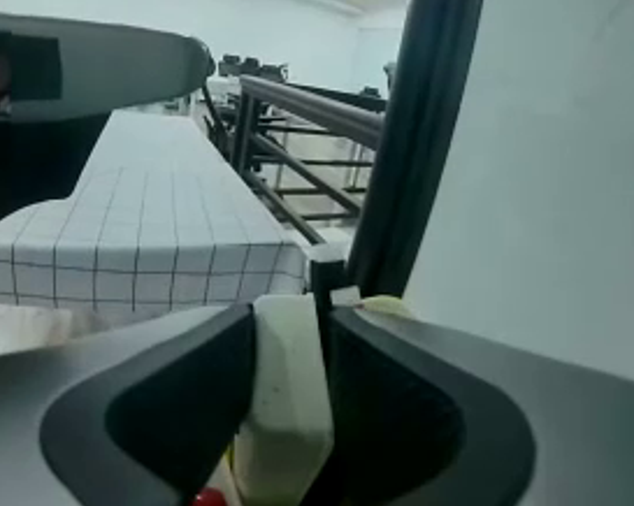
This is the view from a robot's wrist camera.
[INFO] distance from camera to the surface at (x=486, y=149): 13 centimeters
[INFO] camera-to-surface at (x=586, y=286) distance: 11 centimeters
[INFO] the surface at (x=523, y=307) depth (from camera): 13 centimeters
